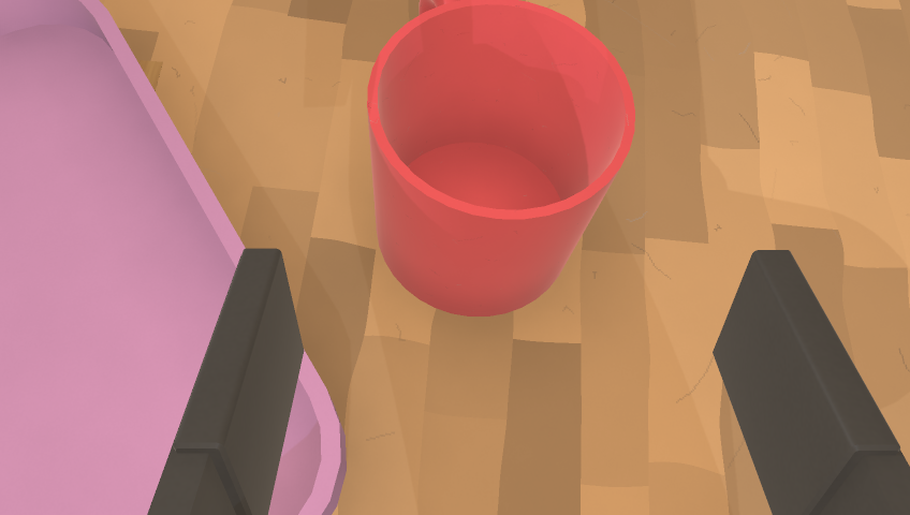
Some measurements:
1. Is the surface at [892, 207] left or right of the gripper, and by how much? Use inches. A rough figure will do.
right by 7 in
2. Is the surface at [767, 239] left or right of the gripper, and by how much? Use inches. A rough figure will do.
right by 5 in
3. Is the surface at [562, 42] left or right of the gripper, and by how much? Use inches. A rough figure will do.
right by 1 in
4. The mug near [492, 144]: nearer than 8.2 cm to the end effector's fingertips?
nope
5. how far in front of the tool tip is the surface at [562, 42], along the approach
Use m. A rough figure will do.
0.13 m
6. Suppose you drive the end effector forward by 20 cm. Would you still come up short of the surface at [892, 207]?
nope
